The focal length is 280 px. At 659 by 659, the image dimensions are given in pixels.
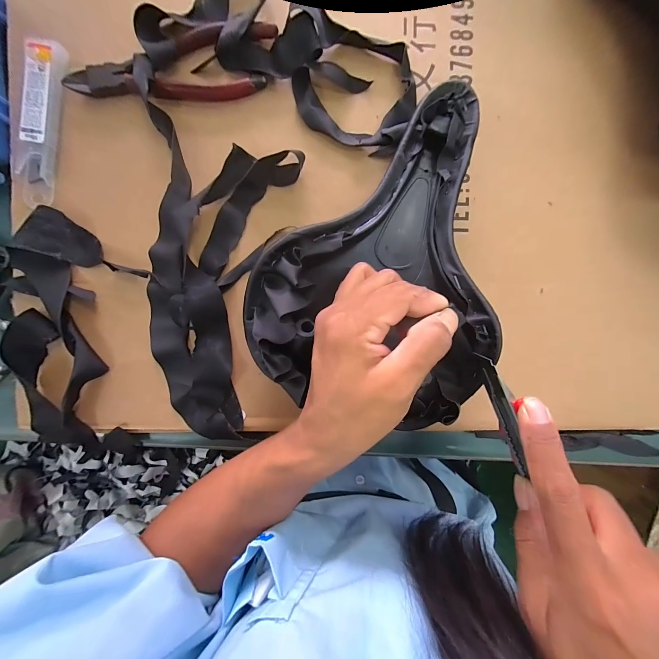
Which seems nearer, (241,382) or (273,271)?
(273,271)

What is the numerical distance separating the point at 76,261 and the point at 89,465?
0.99 metres

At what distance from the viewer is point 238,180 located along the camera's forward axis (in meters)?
0.23

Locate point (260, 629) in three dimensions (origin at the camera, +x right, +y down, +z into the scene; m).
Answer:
(-0.035, 0.153, 0.143)

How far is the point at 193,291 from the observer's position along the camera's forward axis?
21.8 cm

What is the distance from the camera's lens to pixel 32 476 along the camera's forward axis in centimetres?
93.1

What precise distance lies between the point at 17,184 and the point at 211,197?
0.16m

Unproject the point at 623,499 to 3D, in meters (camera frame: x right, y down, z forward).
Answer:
(0.559, 0.324, 0.534)

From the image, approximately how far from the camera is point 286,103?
235 millimetres

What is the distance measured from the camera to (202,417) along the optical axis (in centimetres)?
23.4

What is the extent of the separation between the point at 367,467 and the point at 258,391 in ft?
0.62

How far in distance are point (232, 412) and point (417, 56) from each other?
0.34m

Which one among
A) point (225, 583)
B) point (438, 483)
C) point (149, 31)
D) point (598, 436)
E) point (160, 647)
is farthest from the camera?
point (438, 483)

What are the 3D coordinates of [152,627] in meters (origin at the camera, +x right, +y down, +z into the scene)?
(-0.085, 0.143, 0.135)

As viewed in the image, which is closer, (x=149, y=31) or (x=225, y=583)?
(x=225, y=583)

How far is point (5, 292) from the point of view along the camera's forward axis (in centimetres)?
23.6

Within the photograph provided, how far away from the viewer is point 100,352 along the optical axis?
0.762 feet

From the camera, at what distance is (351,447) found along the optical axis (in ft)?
0.49

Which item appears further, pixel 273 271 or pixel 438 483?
pixel 438 483

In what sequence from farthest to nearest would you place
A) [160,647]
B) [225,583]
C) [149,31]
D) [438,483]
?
1. [438,483]
2. [149,31]
3. [225,583]
4. [160,647]

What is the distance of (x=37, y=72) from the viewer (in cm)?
21.7

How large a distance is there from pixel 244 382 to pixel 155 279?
11.2cm

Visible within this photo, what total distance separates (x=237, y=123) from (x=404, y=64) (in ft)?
0.48
